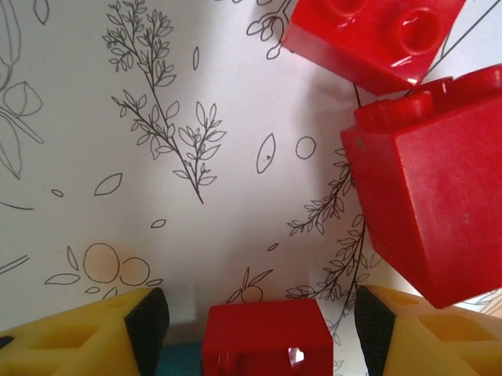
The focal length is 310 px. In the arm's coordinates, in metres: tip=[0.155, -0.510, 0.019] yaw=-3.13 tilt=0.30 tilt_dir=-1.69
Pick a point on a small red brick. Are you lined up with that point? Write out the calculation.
Small red brick: at (267, 341)
Going straight down, the gripper lands at: (259, 300)
Gap right in the image ≈ 0.001 m
Gap up in the image ≈ -0.002 m
Image right, in the arm's axes = (cos(yaw), sin(yaw)) = (cos(-3.13), sin(-3.13)) = (-1.000, -0.012)
Image up, in the arm's axes = (-sin(yaw), cos(yaw)) = (0.012, -1.000)
Move = gap right × image right + gap up × image up = 0.001 × (-1.000, -0.012) + (-0.002) × (0.012, -1.000) = (-0.001, 0.002) m
Target = tip + move = (0.155, -0.510) + (-0.001, 0.002) = (0.154, -0.508) m
Distance to move = √((-0.001)² + 0.002²) = 0.002 m
Lined up (within 0.02 m)? 0.002 < 0.02, so yes
